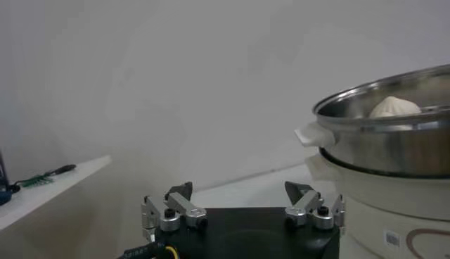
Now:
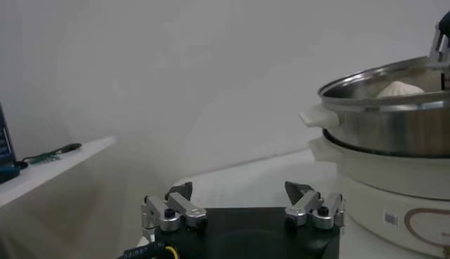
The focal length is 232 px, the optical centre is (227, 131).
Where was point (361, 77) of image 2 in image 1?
[356, 92]
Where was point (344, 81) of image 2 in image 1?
[339, 97]
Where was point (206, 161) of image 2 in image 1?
[203, 178]
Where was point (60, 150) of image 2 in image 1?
[54, 172]
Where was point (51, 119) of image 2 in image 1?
[46, 140]
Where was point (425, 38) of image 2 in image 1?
[416, 51]
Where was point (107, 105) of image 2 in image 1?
[103, 124]
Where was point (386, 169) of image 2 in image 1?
[385, 189]
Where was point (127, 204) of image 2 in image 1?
[124, 224]
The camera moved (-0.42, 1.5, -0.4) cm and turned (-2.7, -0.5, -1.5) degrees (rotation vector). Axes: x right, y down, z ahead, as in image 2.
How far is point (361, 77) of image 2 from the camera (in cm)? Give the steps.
Same point in image 1: (356, 92)
Lens distortion: small
With the camera's turn undone = (356, 92) rotated by (2.7, 0.5, 1.5) degrees = (361, 84)
Shift in y = 84 - 77 = 7 px, too small to triangulate
Estimated depth: about 45.2 cm
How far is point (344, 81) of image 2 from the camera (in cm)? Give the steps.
Same point in image 1: (339, 97)
Lens distortion: small
With the camera's turn undone = (339, 97) rotated by (2.7, 0.5, 1.5) degrees = (343, 89)
Shift in y = 89 - 81 = 8 px, too small to triangulate
Estimated depth: about 44.6 cm
